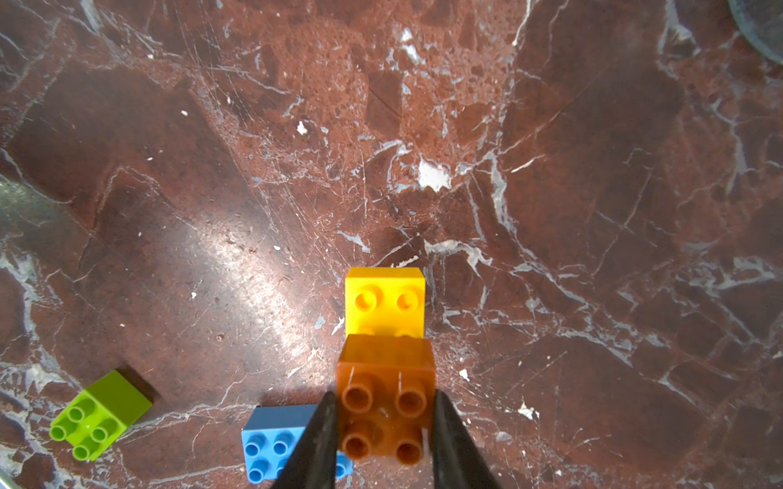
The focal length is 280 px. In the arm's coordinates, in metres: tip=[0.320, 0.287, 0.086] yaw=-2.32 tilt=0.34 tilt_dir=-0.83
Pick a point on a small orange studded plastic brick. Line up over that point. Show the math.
Small orange studded plastic brick: pixel (384, 365)
Spot straight below the gripper: (384, 403)
Error right in the image ≈ -0.001 m
Error up in the image ≈ 0.016 m
Image right, in the arm's axes = (cos(yaw), sin(yaw)) = (cos(-2.32), sin(-2.32)) = (-0.681, -0.732)
Image up, in the arm's axes = (-sin(yaw), cos(yaw)) = (0.732, -0.681)
Move = error right * image right + error up * image up = -0.001 * (-0.681, -0.732) + 0.016 * (0.732, -0.681) = (0.012, -0.010) m
Goal = tip + move = (0.320, 0.287) + (0.012, -0.010) = (0.332, 0.277) m
Length of the move = sqrt(0.012^2 + (-0.010)^2) = 0.016 m
Lined up before moving (within 0.02 m)? 0.016 < 0.02, so yes
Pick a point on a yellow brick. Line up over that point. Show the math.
Yellow brick: pixel (384, 292)
Spot straight below the gripper: (384, 403)
Error right in the image ≈ 0.000 m
Error up in the image ≈ 0.031 m
Image right, in the arm's axes = (cos(yaw), sin(yaw)) = (cos(-2.32), sin(-2.32)) = (-0.681, -0.732)
Image up, in the arm's axes = (-sin(yaw), cos(yaw)) = (0.732, -0.681)
Move = error right * image right + error up * image up = 0.000 * (-0.681, -0.732) + 0.031 * (0.732, -0.681) = (0.023, -0.021) m
Goal = tip + move = (0.320, 0.287) + (0.023, -0.021) = (0.343, 0.266) m
Length of the move = sqrt(0.023^2 + (-0.021)^2) = 0.031 m
Lined up before moving (within 0.02 m)? 0.031 >= 0.02, so no
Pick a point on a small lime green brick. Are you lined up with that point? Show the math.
Small lime green brick: pixel (110, 404)
Spot straight below the gripper: (384, 403)
Error right in the image ≈ -0.159 m
Error up in the image ≈ -0.044 m
Image right, in the arm's axes = (cos(yaw), sin(yaw)) = (cos(-2.32), sin(-2.32)) = (-0.681, -0.732)
Image up, in the arm's axes = (-sin(yaw), cos(yaw)) = (0.732, -0.681)
Move = error right * image right + error up * image up = -0.159 * (-0.681, -0.732) + (-0.044) * (0.732, -0.681) = (0.076, 0.146) m
Goal = tip + move = (0.320, 0.287) + (0.076, 0.146) = (0.396, 0.433) m
Length of the move = sqrt(0.076^2 + 0.146^2) = 0.165 m
Lined up (within 0.02 m)? 0.165 >= 0.02, so no
